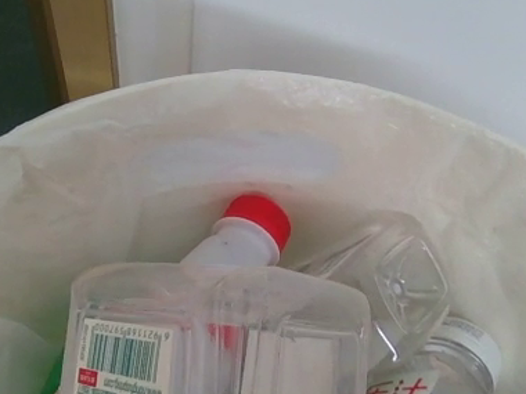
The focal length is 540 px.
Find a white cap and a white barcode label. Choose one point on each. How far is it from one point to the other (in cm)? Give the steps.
White cap: at (454, 329), depth ≈ 21.5 cm
White barcode label: at (125, 360), depth ≈ 11.1 cm
Gap in the image plane ≈ 11.0 cm
Depth gap = 21.5 − 11.1 = 10.4 cm
Total distance = √(gap in the image plane² + depth gap²) = √(11.0² + 10.4²) = 15.1 cm
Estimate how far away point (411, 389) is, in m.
0.194
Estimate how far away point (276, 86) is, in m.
0.186
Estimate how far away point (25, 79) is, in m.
1.521
